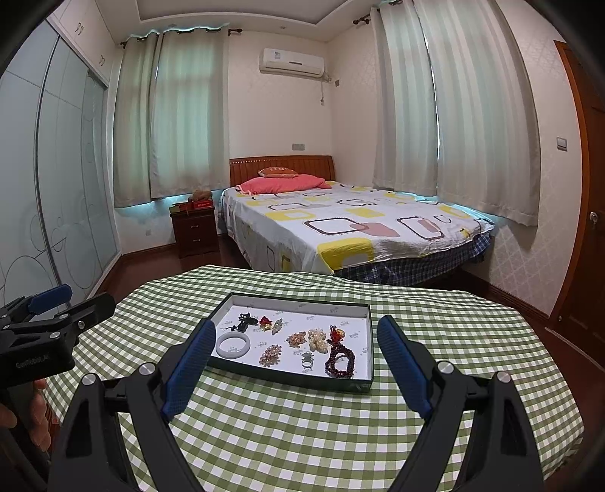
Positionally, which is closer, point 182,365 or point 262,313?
point 182,365

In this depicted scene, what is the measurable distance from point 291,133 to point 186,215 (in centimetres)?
162.5

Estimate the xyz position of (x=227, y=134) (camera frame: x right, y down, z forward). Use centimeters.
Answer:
(-73.3, -135.6, 217.6)

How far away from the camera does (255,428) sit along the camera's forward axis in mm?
261

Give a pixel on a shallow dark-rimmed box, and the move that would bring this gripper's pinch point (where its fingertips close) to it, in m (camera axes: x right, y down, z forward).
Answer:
(287,380), offset (-0.012, 0.155, 0.203)

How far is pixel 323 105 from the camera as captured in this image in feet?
8.55

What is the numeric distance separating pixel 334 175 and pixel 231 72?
1.93 metres

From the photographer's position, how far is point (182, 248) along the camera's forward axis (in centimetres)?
217.5

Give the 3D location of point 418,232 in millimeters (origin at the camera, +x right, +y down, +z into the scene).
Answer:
(581, -127, 981)

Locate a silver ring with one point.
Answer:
(308, 360)

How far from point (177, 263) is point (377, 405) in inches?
87.26

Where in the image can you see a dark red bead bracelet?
[340, 360]

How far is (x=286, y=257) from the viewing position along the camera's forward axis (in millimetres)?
924

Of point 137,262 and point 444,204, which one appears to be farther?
point 137,262

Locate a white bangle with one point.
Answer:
(233, 346)

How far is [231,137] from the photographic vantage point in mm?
2335

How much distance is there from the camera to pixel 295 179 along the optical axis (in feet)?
7.67

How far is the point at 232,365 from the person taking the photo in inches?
13.65

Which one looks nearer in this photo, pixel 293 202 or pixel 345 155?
pixel 293 202

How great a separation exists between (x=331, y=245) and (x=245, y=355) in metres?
0.46

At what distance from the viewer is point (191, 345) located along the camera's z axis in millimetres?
92
